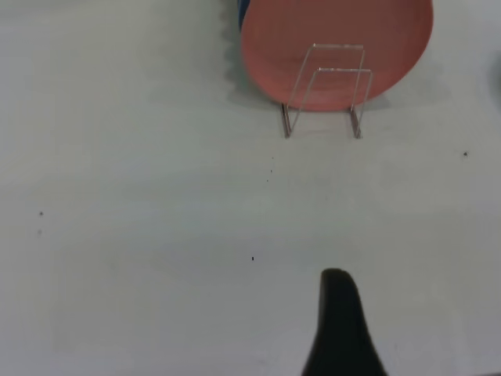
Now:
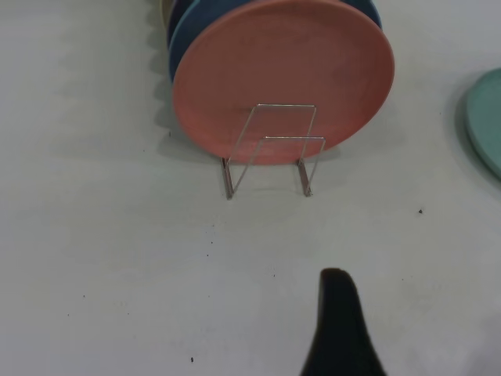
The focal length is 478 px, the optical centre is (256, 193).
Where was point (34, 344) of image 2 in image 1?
[126, 236]
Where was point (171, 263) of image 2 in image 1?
[236, 184]
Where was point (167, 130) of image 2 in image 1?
[236, 83]
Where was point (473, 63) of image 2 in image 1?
out of view
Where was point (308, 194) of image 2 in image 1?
[357, 136]
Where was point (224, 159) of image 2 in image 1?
[283, 104]
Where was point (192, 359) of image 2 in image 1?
[252, 258]
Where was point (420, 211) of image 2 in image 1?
[465, 154]
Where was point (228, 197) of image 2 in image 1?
[286, 136]
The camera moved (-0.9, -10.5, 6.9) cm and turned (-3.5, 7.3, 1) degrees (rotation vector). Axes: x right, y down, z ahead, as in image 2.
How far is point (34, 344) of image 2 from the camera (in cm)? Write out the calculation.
Same point in image 1: (126, 236)
Lens distortion: small
With the camera's turn undone = (126, 236) rotated by (3.5, -7.3, -1) degrees = (59, 211)
Disparity in y = 211 - 344 = -133 px
Pixels from centre = 211 - 193 = 18 px
Depth = (focal length × move down - pixels from centre × move ahead) / disparity = (478 × (-10.5) - 18 × 6.9) / (-133) = (-5019 - 124.2) / (-133) = -5143.2 / (-133) = 38.7 cm
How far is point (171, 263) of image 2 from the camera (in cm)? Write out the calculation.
Same point in image 1: (236, 184)
Lens distortion: small
With the camera's turn undone = (236, 184) rotated by (3.5, -7.3, -1) degrees = (174, 155)
Disparity in y = 155 - 263 = -108 px
Pixels from centre = 155 - 193 = -38 px
Depth = (focal length × move down - pixels from centre × move ahead) / disparity = (478 × (-10.5) - (-38) × 6.9) / (-108) = (-5019 - (-262.2)) / (-108) = -4756.8 / (-108) = 44.0 cm
